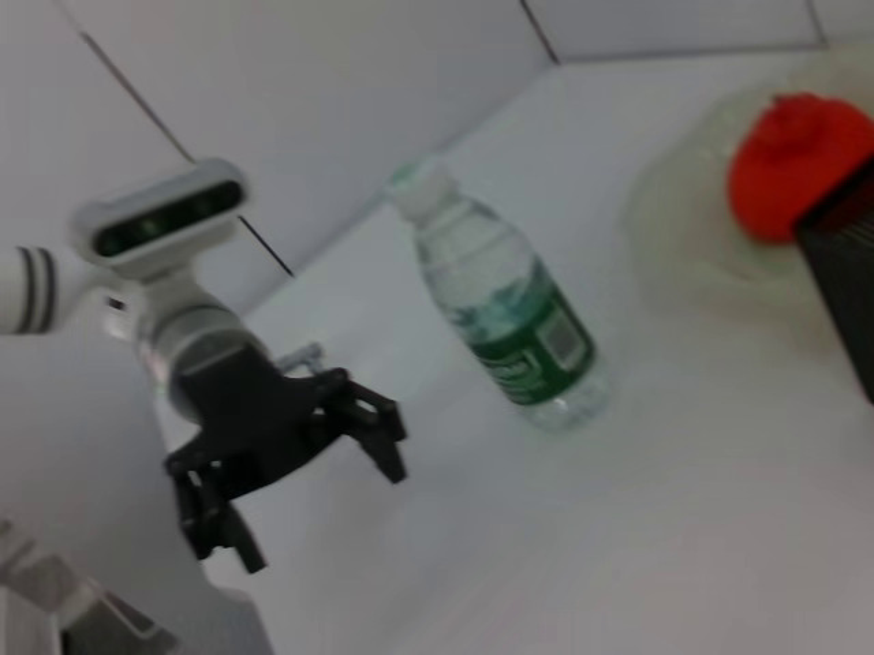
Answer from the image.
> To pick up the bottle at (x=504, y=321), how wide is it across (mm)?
about 60 mm
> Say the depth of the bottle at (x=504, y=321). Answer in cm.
about 43.4 cm
